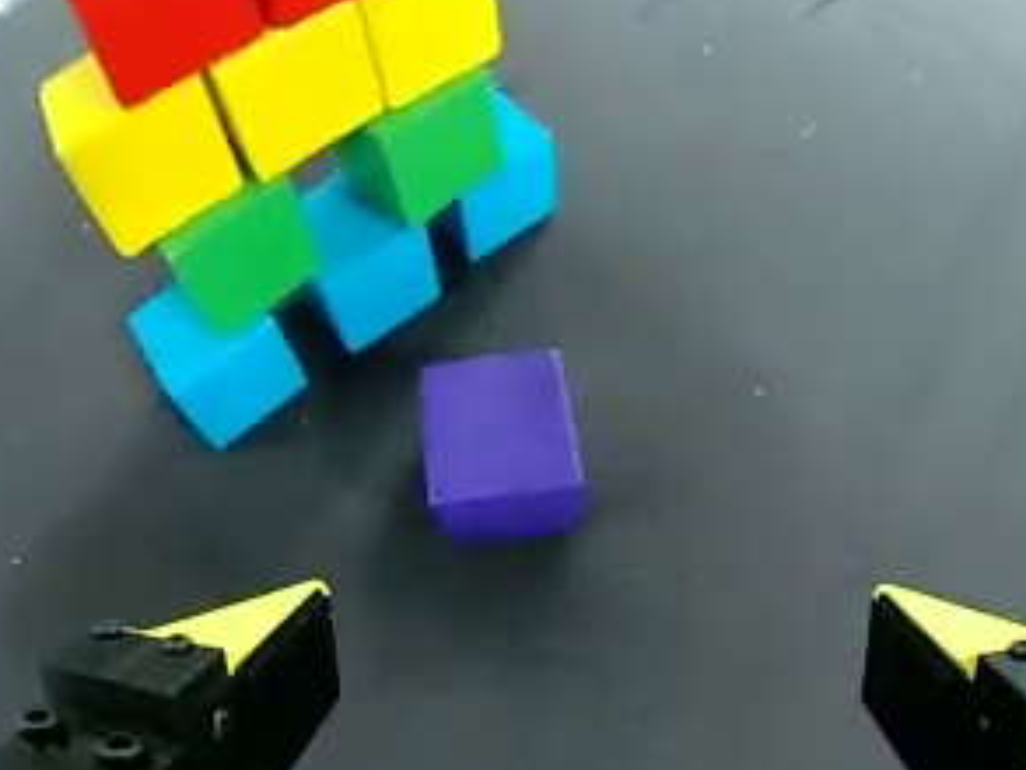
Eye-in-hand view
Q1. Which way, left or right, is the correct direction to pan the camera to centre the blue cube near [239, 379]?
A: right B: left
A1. B

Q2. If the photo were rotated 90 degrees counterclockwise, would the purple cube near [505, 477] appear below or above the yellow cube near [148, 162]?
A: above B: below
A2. A

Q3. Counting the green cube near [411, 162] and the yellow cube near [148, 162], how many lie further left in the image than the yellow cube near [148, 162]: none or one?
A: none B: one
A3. A

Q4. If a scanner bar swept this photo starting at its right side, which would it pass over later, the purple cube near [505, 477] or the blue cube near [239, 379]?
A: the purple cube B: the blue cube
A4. B

